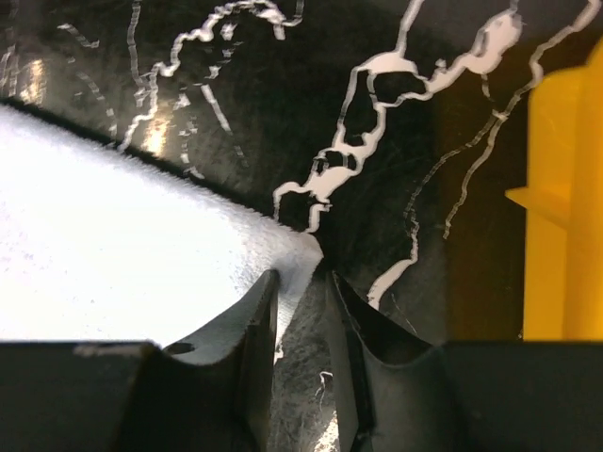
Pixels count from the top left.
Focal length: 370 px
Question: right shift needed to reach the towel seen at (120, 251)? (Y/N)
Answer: N

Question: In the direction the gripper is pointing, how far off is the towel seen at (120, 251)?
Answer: 0.011 meters

